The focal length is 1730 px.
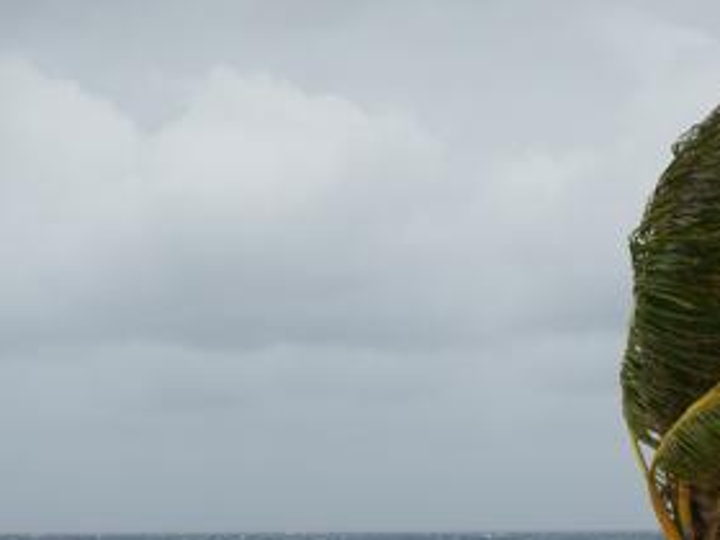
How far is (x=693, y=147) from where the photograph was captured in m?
12.9

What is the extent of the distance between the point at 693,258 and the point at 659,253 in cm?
24

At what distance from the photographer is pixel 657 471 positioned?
12.3m

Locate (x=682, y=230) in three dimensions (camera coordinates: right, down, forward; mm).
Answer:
(2336, -289, 12829)

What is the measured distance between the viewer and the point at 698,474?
12005 millimetres

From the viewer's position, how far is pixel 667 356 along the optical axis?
503 inches

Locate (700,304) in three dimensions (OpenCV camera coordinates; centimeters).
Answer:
(244, 25, 1269)

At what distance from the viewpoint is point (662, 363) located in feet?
41.9

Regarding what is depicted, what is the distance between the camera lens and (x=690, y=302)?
41.6 ft

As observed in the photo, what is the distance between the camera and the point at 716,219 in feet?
42.4

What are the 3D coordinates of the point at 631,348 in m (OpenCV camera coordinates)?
(1.99, 0.58, 12.96)

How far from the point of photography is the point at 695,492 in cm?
1239

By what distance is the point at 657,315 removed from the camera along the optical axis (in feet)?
41.9
